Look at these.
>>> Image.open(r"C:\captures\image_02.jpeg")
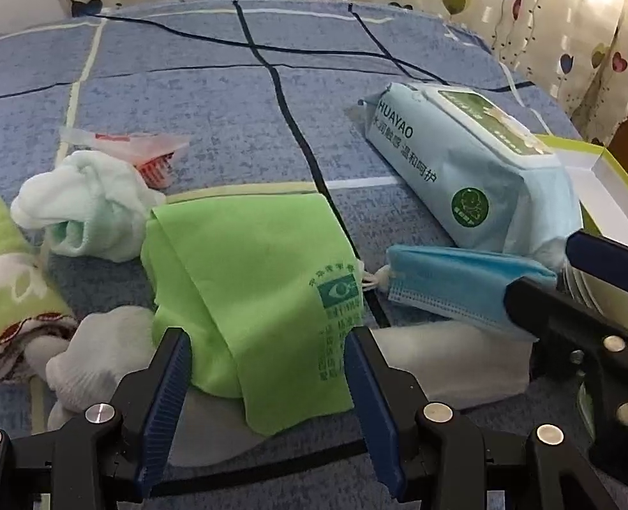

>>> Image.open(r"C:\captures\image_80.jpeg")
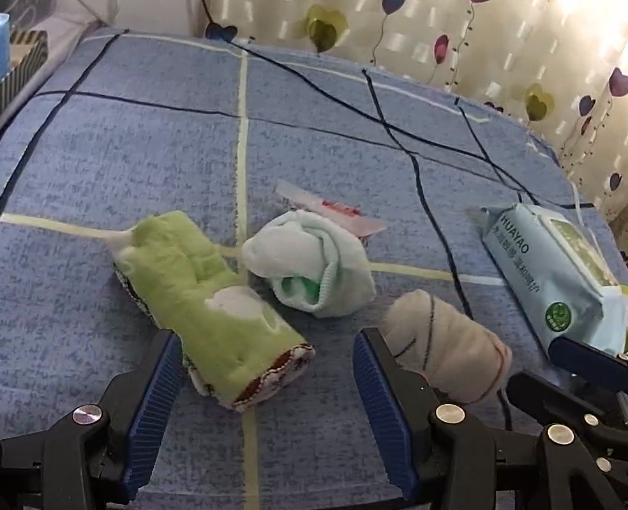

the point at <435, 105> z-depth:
52.6 centimeters
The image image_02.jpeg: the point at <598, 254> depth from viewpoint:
14.7 centimeters
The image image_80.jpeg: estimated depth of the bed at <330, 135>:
35.9 centimeters
